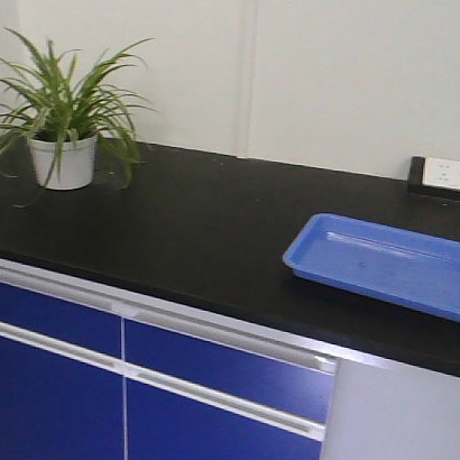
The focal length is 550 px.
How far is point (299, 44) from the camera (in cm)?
138.8
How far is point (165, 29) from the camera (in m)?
1.492
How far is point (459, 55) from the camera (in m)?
1.253
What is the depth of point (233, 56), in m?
1.446
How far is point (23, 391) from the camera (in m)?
1.213
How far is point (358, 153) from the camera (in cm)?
144.6
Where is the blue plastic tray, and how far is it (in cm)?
(453, 281), 95.0 cm
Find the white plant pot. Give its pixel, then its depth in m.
(72, 161), 1.495 m
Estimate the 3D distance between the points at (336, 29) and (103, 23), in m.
0.626
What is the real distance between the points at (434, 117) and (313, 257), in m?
0.556
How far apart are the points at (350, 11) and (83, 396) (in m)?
1.073
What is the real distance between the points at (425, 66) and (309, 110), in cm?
28.1
